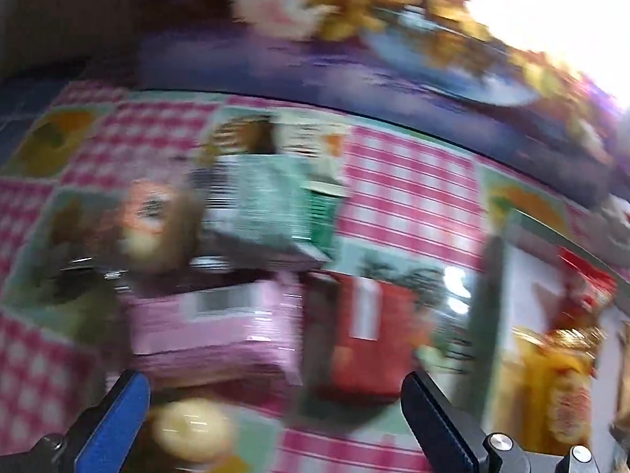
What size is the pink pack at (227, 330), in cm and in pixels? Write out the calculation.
Actual size ≈ 9.2 cm
Edges: (131, 333), (300, 329)
Size in the image = √((300 − 131)² + (333 − 329)²) = 169 px
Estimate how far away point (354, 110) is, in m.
0.274
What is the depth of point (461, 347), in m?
0.189
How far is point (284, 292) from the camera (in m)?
0.188
